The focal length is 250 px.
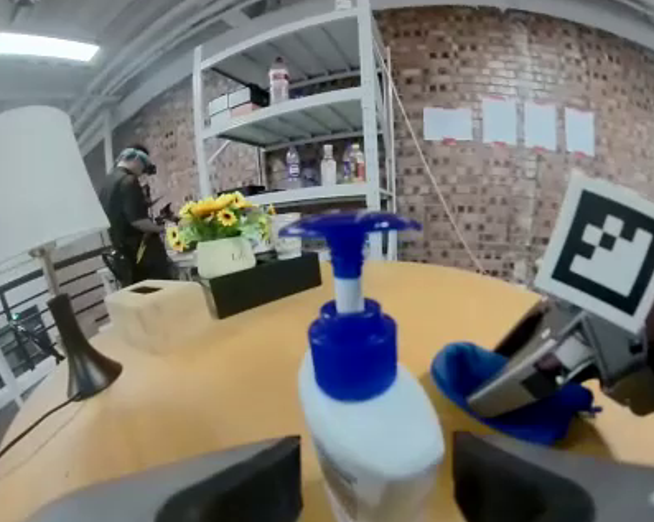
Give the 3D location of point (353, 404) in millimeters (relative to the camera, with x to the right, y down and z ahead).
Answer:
(7, 42, 65)

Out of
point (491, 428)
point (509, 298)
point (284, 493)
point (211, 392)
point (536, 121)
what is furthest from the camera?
point (536, 121)

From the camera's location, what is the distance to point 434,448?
52 mm

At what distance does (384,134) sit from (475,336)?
4.691 feet

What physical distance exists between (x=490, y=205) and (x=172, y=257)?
2156 millimetres

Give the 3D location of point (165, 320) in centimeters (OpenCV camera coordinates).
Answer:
(-25.7, 8.2, 36.0)

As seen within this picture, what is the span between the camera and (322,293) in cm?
54.1

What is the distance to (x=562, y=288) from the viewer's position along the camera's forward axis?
0.095m

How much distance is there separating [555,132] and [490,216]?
70.6cm

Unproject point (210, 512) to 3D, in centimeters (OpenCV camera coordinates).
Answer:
(-2.8, 5.1, 3.5)

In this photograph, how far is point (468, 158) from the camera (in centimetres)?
135.9

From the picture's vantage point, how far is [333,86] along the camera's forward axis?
1563 mm

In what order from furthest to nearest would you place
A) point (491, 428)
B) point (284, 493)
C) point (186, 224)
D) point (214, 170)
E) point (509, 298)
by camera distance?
point (214, 170), point (186, 224), point (509, 298), point (491, 428), point (284, 493)

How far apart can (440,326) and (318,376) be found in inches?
12.76

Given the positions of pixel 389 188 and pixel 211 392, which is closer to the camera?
pixel 211 392

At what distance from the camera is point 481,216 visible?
1.389m

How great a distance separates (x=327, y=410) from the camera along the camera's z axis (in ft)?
0.211

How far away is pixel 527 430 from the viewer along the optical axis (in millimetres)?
125

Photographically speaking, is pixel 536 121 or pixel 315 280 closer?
pixel 315 280

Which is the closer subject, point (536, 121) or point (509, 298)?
point (509, 298)

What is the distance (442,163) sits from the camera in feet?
4.677

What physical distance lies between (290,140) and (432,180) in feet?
3.217

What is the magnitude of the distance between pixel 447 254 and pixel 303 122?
1.166m
